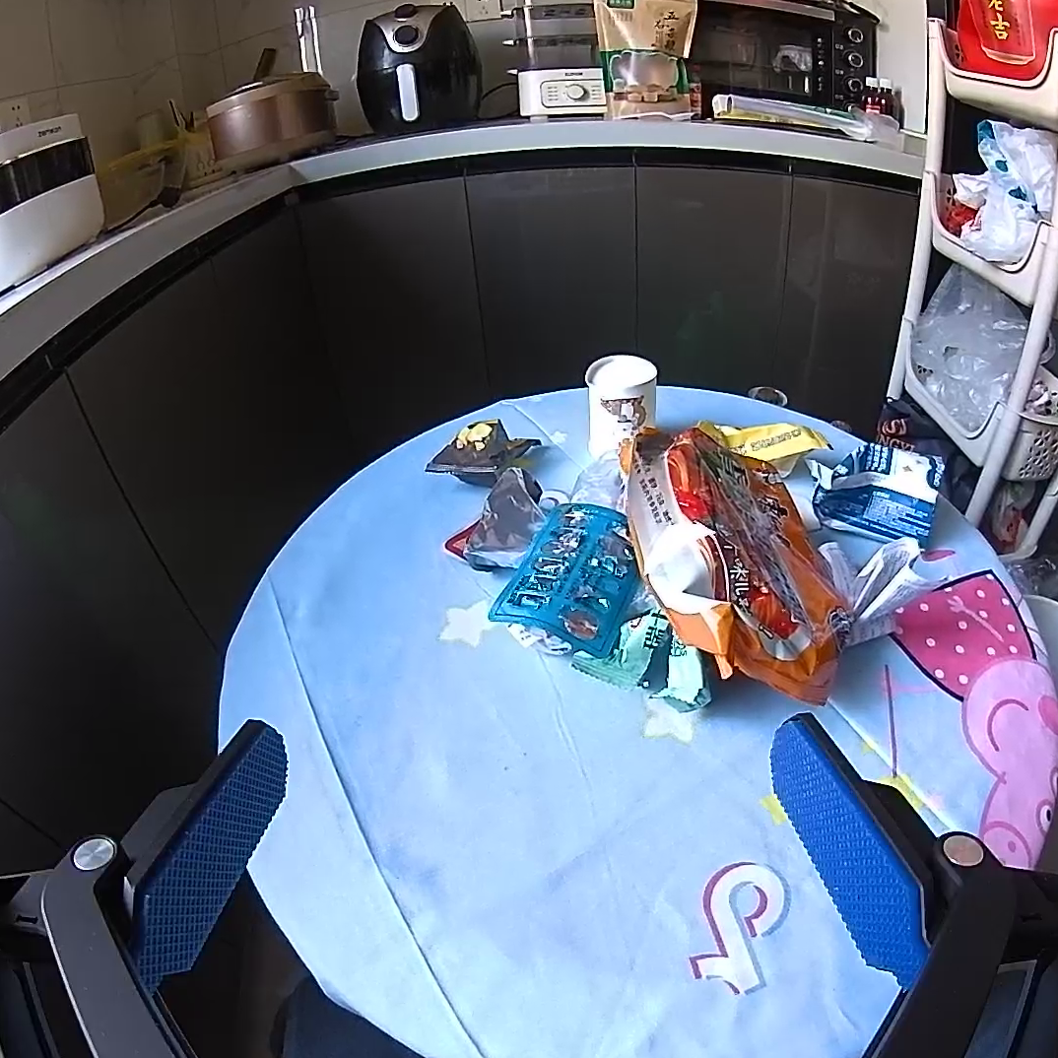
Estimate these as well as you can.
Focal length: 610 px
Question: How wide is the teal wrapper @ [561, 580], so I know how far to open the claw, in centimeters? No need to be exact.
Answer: Somewhere near 7 centimeters.

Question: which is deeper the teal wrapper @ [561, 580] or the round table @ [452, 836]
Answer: The teal wrapper is deeper.

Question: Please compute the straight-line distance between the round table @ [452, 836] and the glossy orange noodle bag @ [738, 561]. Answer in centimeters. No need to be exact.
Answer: Best guess: 19 centimeters.

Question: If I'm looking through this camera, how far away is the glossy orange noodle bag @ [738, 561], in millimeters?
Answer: Somewhere near 268 millimeters.

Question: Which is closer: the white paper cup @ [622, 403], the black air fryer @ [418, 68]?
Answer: The white paper cup, by the look of it.

